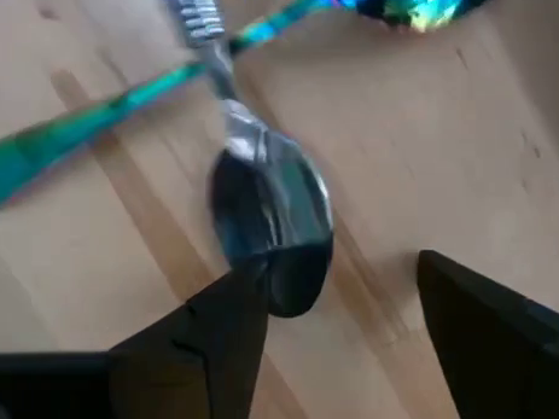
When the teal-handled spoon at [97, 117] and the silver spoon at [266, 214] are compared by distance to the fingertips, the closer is the silver spoon.
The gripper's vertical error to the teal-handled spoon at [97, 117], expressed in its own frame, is 3.9 cm up.
